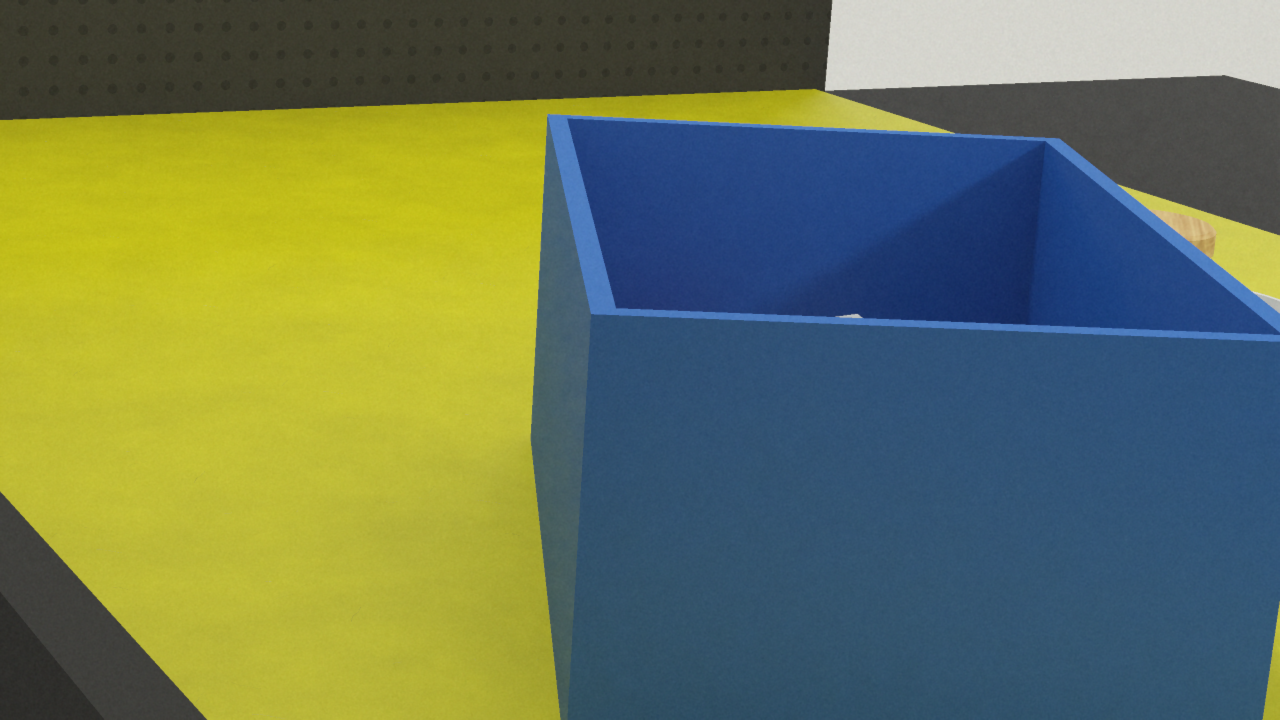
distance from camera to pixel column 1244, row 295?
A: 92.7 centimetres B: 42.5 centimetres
A
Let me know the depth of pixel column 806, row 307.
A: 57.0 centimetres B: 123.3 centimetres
B
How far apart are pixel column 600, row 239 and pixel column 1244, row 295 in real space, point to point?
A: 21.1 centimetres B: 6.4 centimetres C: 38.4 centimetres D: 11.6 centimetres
C
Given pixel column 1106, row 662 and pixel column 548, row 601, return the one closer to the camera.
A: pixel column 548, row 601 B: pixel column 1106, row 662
B
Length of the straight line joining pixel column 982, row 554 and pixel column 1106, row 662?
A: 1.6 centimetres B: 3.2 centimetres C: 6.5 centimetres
C
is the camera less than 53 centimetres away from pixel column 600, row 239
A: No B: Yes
A
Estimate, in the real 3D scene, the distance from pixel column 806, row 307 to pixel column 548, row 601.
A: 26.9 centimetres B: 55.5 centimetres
A
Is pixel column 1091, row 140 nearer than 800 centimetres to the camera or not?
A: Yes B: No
A
